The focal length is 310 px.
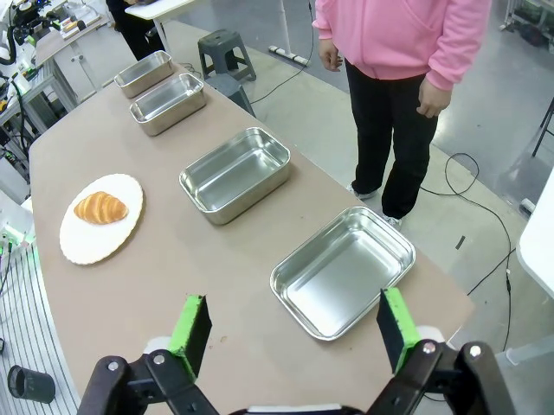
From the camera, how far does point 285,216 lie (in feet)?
1.719

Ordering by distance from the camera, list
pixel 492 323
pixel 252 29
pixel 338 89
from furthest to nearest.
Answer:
pixel 252 29, pixel 338 89, pixel 492 323

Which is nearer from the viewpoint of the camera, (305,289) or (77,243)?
(305,289)

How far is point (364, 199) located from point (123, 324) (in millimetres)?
1376

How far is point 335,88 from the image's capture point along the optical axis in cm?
220.0

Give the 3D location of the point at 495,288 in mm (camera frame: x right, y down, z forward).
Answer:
(1022, 349, 1182)

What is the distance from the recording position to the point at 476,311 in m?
1.149

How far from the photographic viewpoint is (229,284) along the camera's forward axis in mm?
472

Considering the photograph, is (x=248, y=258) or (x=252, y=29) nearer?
(x=248, y=258)

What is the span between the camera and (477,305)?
1.163 metres

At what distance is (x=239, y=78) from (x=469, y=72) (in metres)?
1.930

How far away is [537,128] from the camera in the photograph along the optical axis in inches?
65.19

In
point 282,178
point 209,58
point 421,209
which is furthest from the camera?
point 209,58

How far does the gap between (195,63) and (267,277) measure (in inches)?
113.00

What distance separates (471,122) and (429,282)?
186.6cm

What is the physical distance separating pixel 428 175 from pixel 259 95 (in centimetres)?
139.0

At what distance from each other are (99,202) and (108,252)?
0.115m

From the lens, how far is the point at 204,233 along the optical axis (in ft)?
1.746

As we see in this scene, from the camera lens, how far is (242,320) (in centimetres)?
43.7

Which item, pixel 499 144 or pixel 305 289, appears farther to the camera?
pixel 499 144

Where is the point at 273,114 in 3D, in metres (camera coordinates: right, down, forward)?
(-0.026, -0.703, 2.130)

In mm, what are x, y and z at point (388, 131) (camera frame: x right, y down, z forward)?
(451, -335, 1187)

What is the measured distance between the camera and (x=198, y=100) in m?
0.713
